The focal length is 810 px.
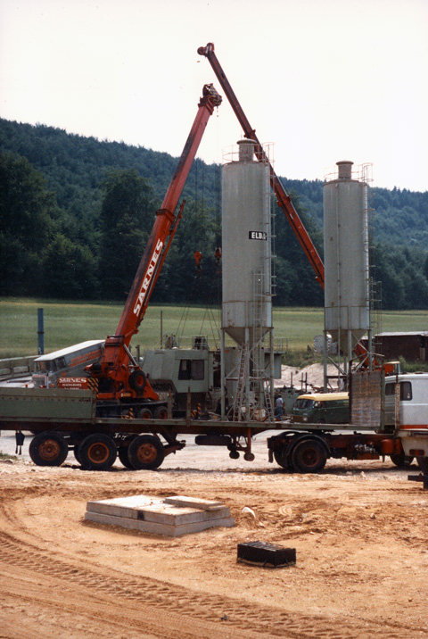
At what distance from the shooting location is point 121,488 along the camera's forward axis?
17047mm

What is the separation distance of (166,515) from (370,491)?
632 cm

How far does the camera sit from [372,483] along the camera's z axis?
61.2 ft

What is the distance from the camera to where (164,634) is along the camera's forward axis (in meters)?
7.80

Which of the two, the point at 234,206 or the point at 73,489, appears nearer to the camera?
the point at 73,489

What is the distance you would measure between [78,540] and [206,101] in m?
22.2

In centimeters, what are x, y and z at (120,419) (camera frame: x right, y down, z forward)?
(-255, 272, 2209)

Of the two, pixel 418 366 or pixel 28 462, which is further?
pixel 418 366

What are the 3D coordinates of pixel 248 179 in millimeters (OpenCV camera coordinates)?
(1175, -4776, 27656)

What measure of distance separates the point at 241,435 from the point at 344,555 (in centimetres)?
1134

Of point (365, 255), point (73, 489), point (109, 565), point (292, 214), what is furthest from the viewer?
point (292, 214)

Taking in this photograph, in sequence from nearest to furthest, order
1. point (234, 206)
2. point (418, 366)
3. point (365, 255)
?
point (234, 206), point (365, 255), point (418, 366)

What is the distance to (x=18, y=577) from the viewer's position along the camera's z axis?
32.1ft

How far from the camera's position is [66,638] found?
25.3 feet

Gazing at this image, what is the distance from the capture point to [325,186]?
3488 centimetres

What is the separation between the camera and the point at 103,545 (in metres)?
11.6

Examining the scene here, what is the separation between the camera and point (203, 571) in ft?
33.3

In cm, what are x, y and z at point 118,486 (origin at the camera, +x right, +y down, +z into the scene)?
(-206, 359, 1733)

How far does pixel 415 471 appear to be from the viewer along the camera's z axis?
22047 mm

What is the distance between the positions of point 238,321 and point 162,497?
12237mm

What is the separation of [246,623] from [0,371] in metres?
46.4

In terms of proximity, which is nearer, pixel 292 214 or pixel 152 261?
pixel 152 261

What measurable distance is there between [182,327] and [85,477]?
179 ft
